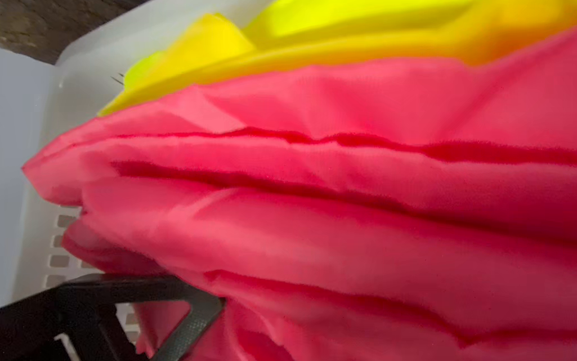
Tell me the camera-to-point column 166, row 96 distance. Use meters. about 0.121 meters
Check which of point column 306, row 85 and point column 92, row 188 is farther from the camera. point column 92, row 188
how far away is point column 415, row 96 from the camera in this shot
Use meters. about 0.080 meters
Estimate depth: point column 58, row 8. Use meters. about 0.220 meters
